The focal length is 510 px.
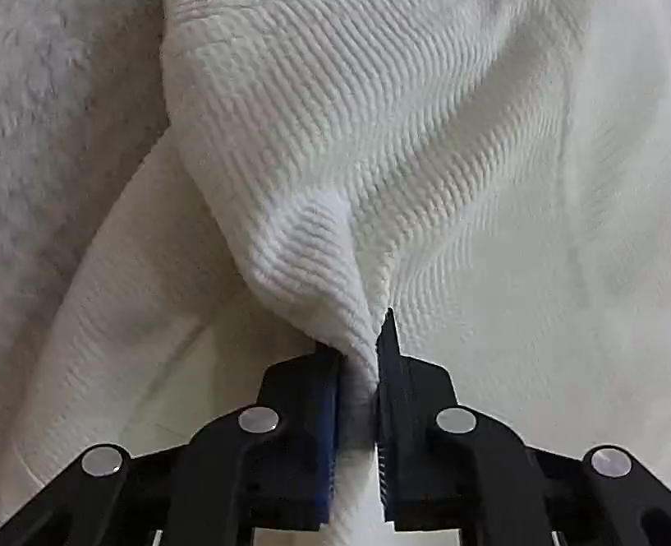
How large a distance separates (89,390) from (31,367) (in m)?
0.024

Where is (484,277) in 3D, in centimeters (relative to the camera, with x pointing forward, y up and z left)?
(17.8, -0.2, -5.4)

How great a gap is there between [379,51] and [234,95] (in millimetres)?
39

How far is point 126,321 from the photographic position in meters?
0.119

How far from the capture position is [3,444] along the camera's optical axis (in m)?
0.124

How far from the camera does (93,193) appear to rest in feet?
0.400

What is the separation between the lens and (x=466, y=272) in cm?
17.1

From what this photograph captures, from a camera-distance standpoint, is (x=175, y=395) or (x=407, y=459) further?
(x=175, y=395)

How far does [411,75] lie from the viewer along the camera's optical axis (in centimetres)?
12.4

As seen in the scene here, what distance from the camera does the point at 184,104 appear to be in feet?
0.343

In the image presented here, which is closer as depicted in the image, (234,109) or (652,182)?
(234,109)

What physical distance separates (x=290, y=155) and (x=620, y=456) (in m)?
0.088

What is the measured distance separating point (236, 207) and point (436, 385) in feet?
0.178

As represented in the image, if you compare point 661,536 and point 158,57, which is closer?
point 661,536

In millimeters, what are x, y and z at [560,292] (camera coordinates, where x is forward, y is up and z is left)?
(210, -11, -100)

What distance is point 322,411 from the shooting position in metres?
0.087

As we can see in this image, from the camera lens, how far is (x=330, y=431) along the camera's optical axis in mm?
84

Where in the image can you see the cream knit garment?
(397,91)
